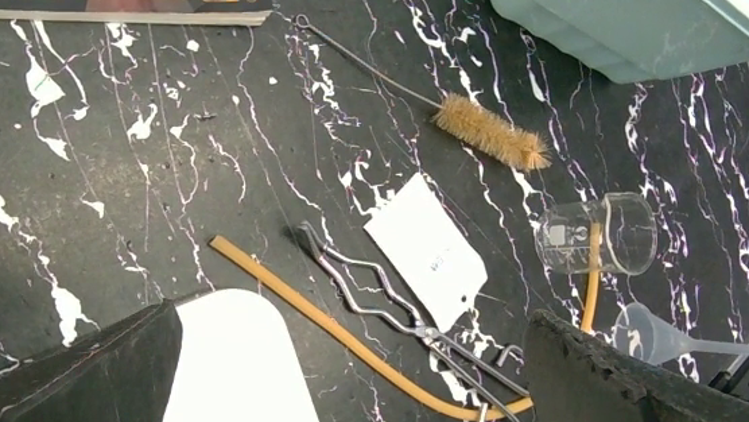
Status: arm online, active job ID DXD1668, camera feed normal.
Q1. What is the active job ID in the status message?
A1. The active job ID is DXD1668.

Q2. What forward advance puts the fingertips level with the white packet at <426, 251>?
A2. 16.6 cm.

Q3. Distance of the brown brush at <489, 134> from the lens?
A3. 40.4 cm.

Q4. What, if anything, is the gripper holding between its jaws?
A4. Nothing is clearly held

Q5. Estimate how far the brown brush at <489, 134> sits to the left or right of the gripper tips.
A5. 9.5 cm right.

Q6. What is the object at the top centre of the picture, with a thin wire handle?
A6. A bristle brush

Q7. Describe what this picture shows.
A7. A gripper's view of a dark, white-veined surface with metal tongs, a bristle brush, a glass beaker, a funnel, a tan rubber tube and a white tag lying on it.

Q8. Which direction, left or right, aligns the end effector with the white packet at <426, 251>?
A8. Right.

